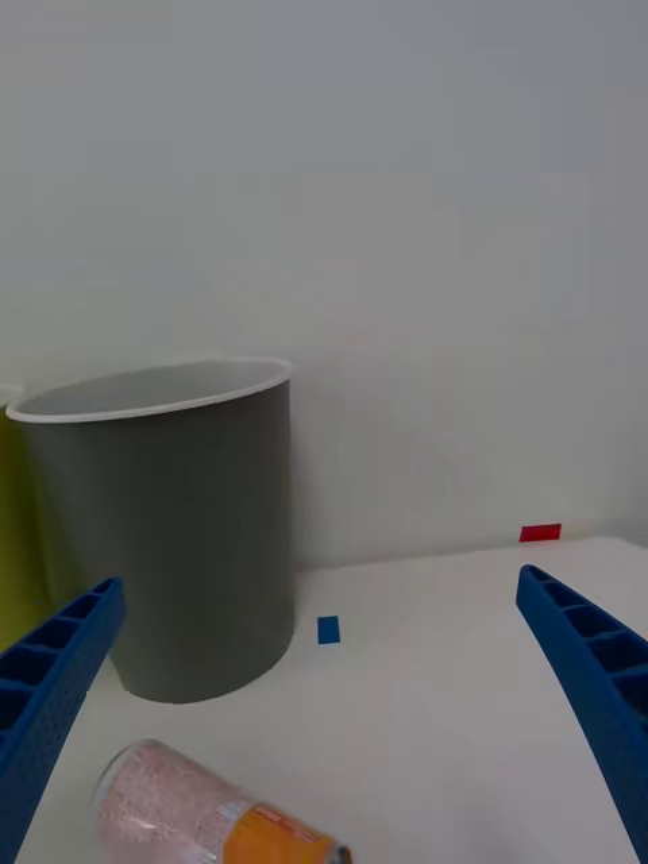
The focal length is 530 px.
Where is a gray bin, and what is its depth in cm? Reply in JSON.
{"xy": [192, 493], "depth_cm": 33.8}
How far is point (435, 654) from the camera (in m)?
0.420
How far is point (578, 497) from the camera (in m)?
0.563
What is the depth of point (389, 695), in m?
0.382
